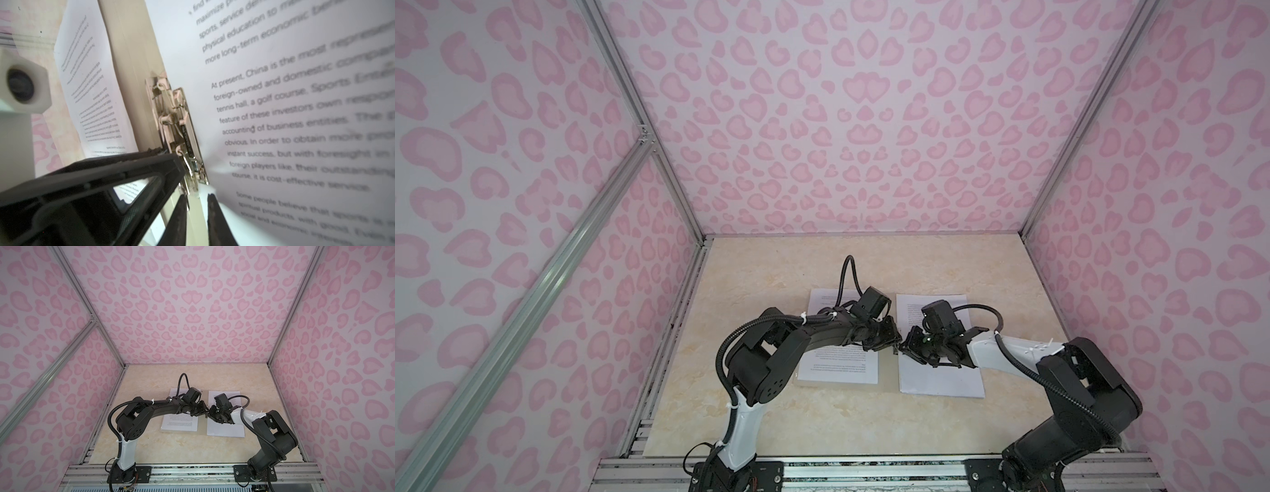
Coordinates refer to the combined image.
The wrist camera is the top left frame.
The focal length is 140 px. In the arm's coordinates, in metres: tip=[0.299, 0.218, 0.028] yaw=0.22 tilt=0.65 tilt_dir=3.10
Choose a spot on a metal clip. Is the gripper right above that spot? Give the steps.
Metal clip: at (175, 128)
Spot straight below the gripper: (205, 189)
Gap right in the picture: about -0.026 m
Gap up in the picture: about 0.043 m
Picture right, in the arm's axes = (cos(yaw), sin(yaw)) = (cos(0.22), sin(0.22)) = (0.976, 0.218)
Picture up, in the arm's axes = (-sin(yaw), cos(yaw)) = (-0.218, 0.976)
Move = gap right * picture right + gap up * picture up = -0.026 * (0.976, 0.218) + 0.043 * (-0.218, 0.976) = (-0.035, 0.036) m
Target = tip + move = (0.299, 0.218) + (-0.035, 0.036) = (0.264, 0.254) m
Length of the move = sqrt((-0.035)^2 + 0.036^2) = 0.050 m
Lined up (within 0.02 m)? 0.050 >= 0.02, so no
